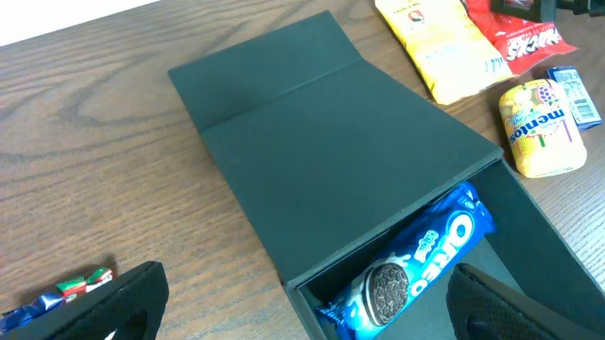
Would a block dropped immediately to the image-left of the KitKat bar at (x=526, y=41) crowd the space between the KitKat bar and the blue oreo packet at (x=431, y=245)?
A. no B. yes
B. yes
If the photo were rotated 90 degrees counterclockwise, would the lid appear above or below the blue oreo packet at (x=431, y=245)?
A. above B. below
B. below
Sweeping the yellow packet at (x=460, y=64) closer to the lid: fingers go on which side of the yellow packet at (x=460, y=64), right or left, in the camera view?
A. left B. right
B. right
